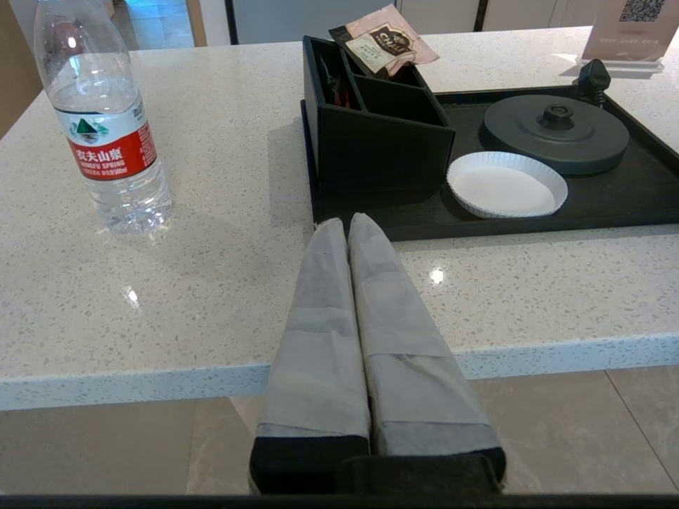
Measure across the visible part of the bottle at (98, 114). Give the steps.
Real span ≈ 6.0 cm
Endpoints: (62, 126), (142, 100)
Apparent span = √((142 − 62)² + (126 − 100)²) = 84 px
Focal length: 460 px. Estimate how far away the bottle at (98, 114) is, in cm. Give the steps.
Distance = focal length × real span ÷ apparent span = 460 × 6.0 ÷ 84 = 32.9 cm
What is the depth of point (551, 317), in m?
0.332
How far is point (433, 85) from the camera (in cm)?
61.1
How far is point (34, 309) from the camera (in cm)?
35.4
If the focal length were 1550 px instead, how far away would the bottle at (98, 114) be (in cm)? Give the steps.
Distance = focal length × real span ÷ apparent span = 1550 × 6.0 ÷ 84 = 110.7 cm
